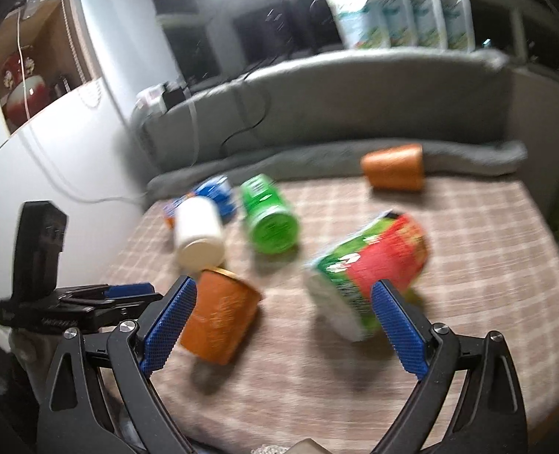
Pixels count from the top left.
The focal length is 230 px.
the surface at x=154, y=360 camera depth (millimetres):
66
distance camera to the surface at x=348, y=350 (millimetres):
178
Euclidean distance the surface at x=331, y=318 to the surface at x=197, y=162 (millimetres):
462
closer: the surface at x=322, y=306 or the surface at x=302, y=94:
surface at x=322, y=306
